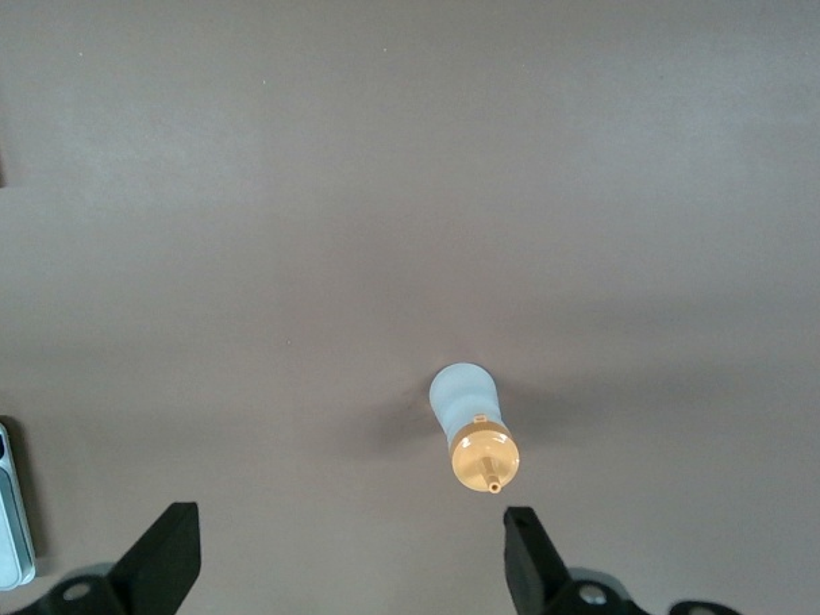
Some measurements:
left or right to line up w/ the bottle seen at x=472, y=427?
right

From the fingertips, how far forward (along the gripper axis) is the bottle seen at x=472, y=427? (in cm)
24.8

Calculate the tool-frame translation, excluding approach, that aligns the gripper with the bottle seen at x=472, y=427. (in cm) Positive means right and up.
7.8, -5.0

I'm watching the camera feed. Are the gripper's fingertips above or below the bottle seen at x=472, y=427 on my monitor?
below

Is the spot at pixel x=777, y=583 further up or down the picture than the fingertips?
down

